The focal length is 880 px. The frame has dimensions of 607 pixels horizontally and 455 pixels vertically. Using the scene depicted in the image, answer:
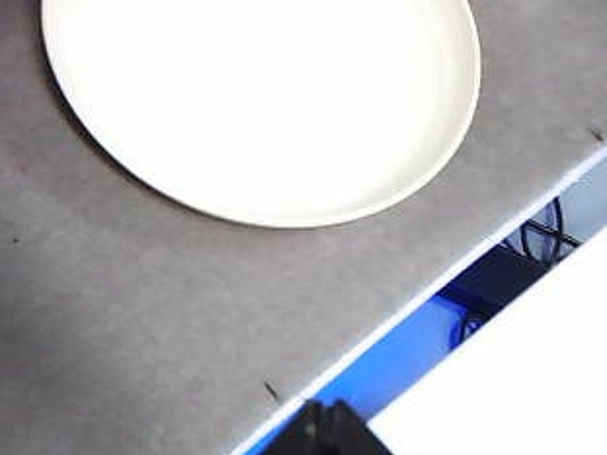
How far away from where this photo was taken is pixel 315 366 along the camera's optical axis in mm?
362

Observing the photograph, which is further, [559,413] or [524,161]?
[524,161]

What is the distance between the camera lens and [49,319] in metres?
0.350

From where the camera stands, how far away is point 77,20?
0.393 metres

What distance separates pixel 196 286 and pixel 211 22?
13.0 cm

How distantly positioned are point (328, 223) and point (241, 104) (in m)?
0.072

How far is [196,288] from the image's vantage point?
36.7 centimetres

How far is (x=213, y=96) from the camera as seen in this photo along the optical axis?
0.401 m

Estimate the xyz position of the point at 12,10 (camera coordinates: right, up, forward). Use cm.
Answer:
(-13.1, 9.8, 40.8)

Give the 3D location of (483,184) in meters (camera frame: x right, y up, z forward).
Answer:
(0.085, 0.020, 0.415)

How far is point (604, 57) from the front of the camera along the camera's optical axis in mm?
463

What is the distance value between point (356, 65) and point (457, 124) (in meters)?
0.056

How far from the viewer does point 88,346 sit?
349 millimetres

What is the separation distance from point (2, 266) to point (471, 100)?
22.1 cm

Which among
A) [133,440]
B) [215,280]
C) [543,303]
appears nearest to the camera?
[133,440]

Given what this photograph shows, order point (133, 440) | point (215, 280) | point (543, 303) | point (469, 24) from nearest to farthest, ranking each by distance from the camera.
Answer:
point (133, 440) → point (215, 280) → point (543, 303) → point (469, 24)

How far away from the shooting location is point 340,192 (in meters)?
0.393

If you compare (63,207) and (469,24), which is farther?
(469,24)

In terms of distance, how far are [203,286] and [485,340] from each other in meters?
0.126

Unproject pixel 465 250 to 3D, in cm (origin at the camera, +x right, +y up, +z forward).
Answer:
(7.3, -1.1, 39.8)

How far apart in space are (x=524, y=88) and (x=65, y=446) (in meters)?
0.274

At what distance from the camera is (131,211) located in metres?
0.376

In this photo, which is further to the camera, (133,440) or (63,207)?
(63,207)
